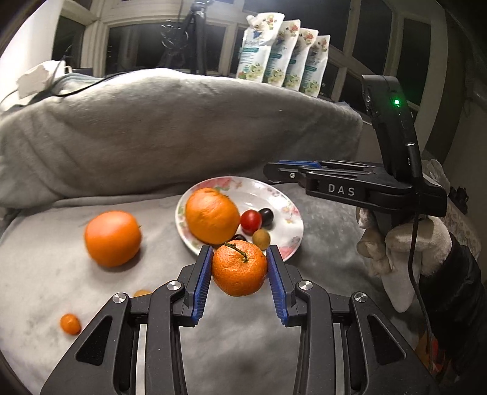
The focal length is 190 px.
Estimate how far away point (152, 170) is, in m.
0.261
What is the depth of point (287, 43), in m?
0.348
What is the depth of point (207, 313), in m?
0.169
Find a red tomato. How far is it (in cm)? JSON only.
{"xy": [251, 220], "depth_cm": 25.3}
